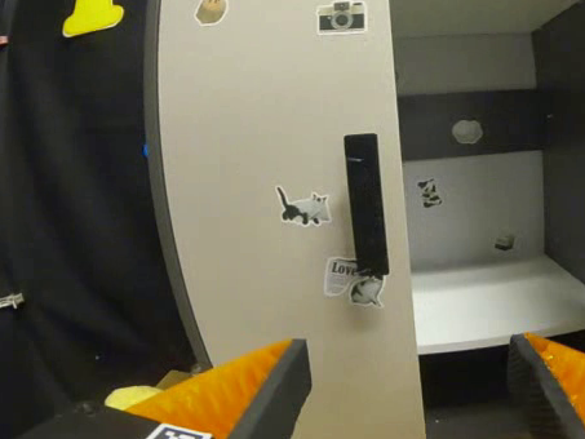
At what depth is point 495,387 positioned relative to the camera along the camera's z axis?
605 millimetres

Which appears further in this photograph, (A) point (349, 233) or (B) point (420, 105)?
(B) point (420, 105)

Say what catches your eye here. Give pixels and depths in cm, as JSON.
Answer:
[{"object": "black vertical handle", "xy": [364, 203], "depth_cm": 37.4}, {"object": "pale grey shoe cabinet", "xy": [277, 106], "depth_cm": 40.4}]

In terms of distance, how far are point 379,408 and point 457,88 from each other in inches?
24.04

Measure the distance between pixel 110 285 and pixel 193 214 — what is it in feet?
2.42

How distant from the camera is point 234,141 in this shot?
423 mm

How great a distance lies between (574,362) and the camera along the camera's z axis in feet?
0.34

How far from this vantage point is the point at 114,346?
43.32 inches

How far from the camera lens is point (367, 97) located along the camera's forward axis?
1.258 feet

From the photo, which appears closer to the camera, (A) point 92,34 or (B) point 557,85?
(B) point 557,85

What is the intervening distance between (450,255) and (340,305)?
0.40m

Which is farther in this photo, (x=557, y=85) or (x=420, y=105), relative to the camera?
(x=420, y=105)

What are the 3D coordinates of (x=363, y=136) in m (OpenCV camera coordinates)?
(0.061, -0.083, 0.357)

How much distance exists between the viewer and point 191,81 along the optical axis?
16.40 inches

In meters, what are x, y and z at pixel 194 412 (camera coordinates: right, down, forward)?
(-0.033, 0.064, 0.108)

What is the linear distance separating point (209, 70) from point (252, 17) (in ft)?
0.25

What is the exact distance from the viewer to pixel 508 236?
72.0 centimetres

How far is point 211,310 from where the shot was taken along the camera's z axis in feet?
1.59
